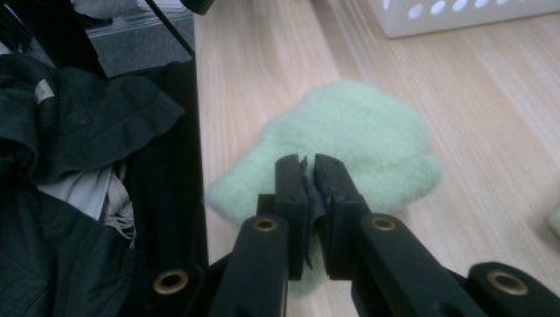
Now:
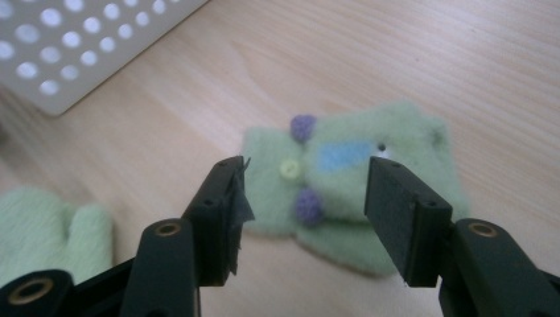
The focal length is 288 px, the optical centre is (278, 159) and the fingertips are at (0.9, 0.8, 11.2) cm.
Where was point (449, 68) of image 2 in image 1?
out of view
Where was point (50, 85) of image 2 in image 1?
[417, 9]
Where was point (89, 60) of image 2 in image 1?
[457, 6]
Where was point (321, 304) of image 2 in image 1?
out of view
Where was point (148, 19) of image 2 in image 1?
out of view
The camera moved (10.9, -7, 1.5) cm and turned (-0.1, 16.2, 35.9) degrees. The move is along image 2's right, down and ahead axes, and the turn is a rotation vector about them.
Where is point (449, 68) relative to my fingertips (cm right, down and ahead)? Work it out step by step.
Same point in image 1: out of view, so can't triangulate
Estimated depth ≈ 18.8 cm
Right of the camera ≈ 11.3 cm
Down from the camera ≈ -6.1 cm
From the fingertips = (right, down, depth) − fingertips = (11.3, -6.1, 18.8) − (0.9, 0.8, 11.2) = (10.4, -6.9, 7.6) cm
Is that point where the fingertips would close? no
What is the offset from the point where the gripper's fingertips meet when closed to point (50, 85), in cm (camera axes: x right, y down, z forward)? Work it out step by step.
Same point in image 1: (417, 9)
Lens distortion: small
Corrected for the turn = (417, 9) rotated by (0.1, -16.2, -35.9) degrees = (226, -12)
Parallax in x = 226 − 50 = 176 px
Pixels from centre = 226 − 278 = -52 px
Depth = (focal length × move right − pixels from centre × move ahead) ÷ parallax = (288 × 10.9 − (-52) × 1.5) ÷ 176 = (3139.2 − (-78)) ÷ 176 = 3217.2 ÷ 176 = 18.3 cm
Right of the camera ≈ -14.7 cm
Down from the camera ≈ -4.8 cm
From the fingertips = (right, down, depth) − fingertips = (-14.7, -4.8, 18.3) − (0.9, 0.8, 11.2) = (-15.6, -5.6, 7.1) cm
Is that point where the fingertips would close? no
